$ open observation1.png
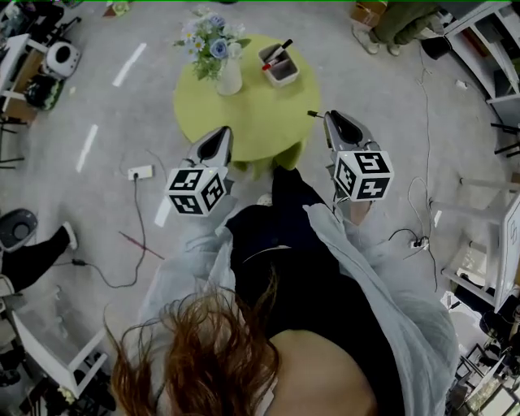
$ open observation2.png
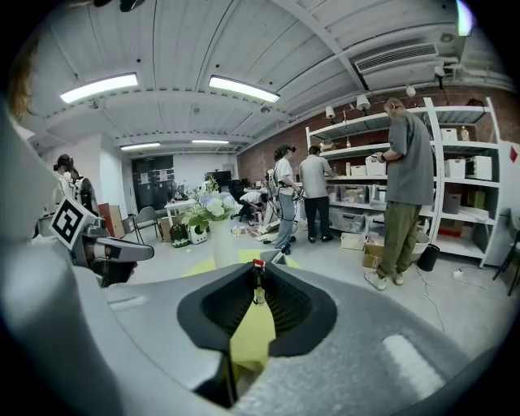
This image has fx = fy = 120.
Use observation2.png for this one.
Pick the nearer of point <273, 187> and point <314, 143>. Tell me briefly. Point <273, 187>.
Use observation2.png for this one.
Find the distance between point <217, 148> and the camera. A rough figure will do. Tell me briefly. It's roughly 4.7 metres from the lens.
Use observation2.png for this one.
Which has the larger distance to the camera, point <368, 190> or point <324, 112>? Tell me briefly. Point <324, 112> is the farther one.
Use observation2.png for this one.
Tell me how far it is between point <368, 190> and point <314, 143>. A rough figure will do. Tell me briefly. Straight line: 1.5 metres.
